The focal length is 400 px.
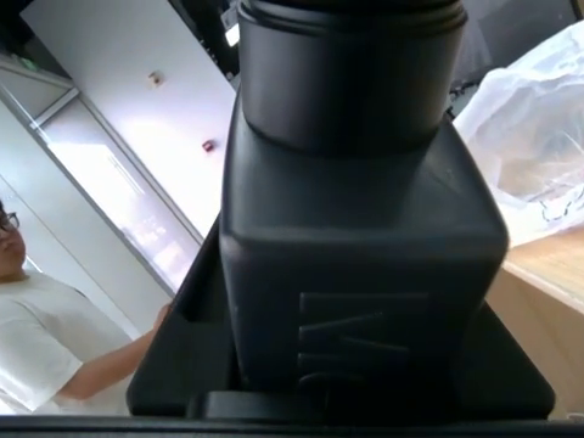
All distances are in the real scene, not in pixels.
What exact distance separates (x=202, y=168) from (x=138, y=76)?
3.256 feet

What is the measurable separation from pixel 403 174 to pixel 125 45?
4017 millimetres

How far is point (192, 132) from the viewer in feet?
11.993

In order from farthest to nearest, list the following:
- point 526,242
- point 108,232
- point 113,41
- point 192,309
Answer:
point 113,41 → point 108,232 → point 526,242 → point 192,309

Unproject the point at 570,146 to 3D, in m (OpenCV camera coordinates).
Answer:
(0.385, -0.100, 0.550)

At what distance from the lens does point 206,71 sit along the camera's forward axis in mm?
3532

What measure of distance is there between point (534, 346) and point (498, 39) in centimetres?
86.3

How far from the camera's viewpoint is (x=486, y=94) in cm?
55.8

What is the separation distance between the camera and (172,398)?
67mm

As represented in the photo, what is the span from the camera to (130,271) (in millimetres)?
2670

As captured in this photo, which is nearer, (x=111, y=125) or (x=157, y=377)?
(x=157, y=377)

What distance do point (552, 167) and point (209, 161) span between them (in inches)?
132.23

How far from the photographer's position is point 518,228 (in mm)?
466

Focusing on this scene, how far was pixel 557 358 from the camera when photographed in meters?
1.159

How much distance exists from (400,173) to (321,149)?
0.041 ft

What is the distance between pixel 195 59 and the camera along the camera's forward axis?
3.510m

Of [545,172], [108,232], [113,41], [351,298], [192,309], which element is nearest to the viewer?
[351,298]

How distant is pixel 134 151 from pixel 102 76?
709 mm

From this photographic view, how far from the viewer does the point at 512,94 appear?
1.838ft

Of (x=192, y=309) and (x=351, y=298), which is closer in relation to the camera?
(x=351, y=298)

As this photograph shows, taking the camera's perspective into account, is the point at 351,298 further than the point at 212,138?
No

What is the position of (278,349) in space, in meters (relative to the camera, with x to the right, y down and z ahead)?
(-0.002, 0.021, 0.065)

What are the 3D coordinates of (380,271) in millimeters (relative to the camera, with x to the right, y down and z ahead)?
(12, 7, 54)
